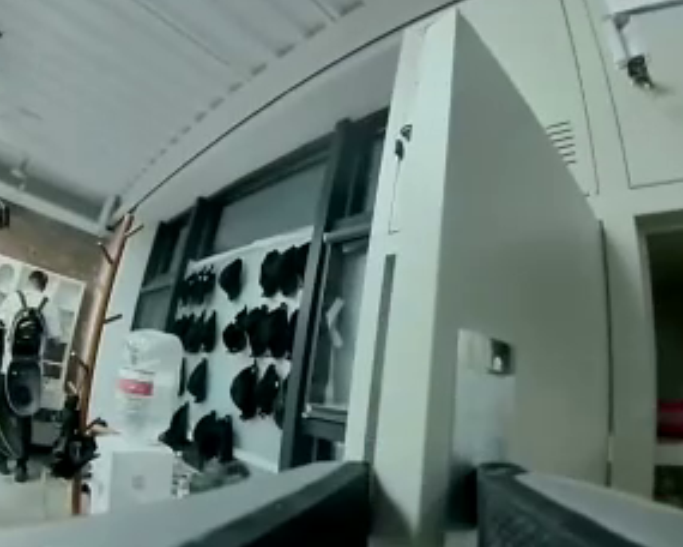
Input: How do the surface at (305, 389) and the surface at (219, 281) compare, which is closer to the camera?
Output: surface at (305, 389)
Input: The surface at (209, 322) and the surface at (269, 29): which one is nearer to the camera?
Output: surface at (269, 29)
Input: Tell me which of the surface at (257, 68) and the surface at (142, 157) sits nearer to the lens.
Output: surface at (257, 68)
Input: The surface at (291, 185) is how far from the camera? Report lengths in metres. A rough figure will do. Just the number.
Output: 2.4
